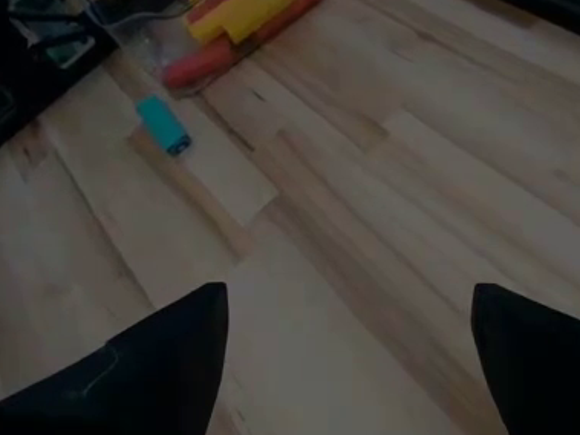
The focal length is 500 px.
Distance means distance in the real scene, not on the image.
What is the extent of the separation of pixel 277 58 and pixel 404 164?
0.589 feet

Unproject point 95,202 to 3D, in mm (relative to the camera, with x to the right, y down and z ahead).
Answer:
(-181, -14, 473)

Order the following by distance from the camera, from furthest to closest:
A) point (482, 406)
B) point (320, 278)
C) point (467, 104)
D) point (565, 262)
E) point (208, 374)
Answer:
point (467, 104)
point (320, 278)
point (565, 262)
point (482, 406)
point (208, 374)

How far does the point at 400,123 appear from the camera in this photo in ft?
1.304

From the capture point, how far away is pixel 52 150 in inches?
20.93

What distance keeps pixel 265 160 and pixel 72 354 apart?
22.1 centimetres

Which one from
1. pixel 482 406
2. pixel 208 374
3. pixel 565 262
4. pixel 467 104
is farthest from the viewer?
pixel 467 104

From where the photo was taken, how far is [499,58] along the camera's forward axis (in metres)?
0.394

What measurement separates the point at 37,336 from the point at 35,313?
0.073ft

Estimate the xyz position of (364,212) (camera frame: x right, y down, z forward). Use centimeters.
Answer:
(5.6, -0.4, 37.2)

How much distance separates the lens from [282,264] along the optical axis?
0.375 m

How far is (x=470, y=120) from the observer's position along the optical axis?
377 millimetres

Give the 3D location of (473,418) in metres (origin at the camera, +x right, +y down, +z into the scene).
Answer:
(0.107, 0.117, 0.286)

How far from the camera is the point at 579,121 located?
34.7 cm

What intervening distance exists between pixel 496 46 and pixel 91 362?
41.5cm

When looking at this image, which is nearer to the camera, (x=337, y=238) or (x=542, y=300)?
(x=542, y=300)

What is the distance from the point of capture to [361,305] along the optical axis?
340mm

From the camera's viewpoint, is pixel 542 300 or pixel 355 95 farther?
pixel 355 95

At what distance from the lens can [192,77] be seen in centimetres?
49.2

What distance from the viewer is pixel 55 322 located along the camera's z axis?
42.4 cm

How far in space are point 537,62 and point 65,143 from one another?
0.455 m

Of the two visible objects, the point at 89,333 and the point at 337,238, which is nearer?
the point at 337,238

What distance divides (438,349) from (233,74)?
32.3 cm
